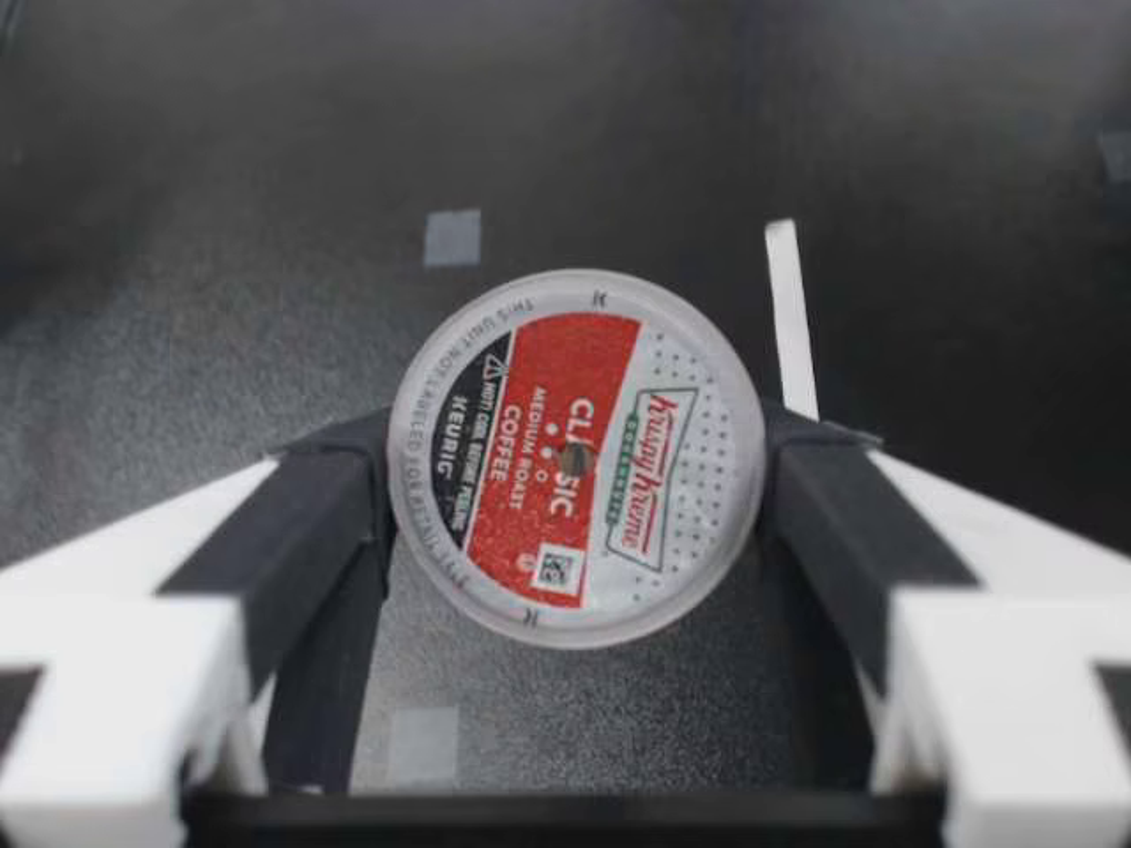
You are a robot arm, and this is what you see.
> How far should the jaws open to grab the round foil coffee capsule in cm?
3.7cm
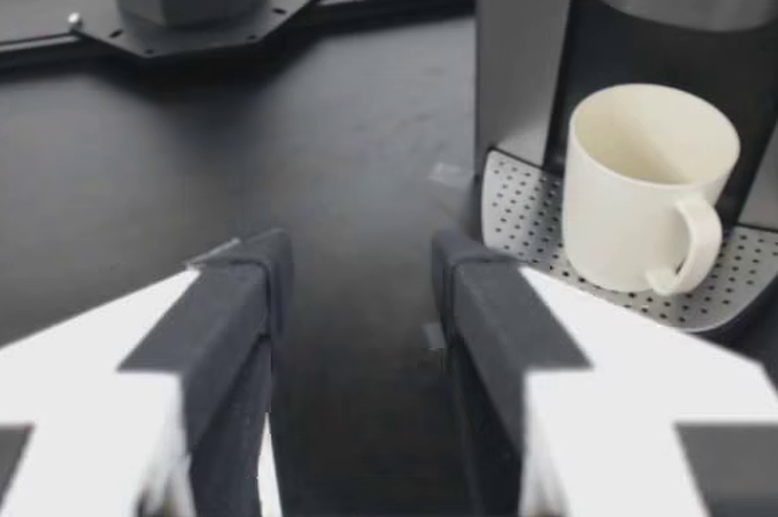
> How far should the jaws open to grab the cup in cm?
7.4cm
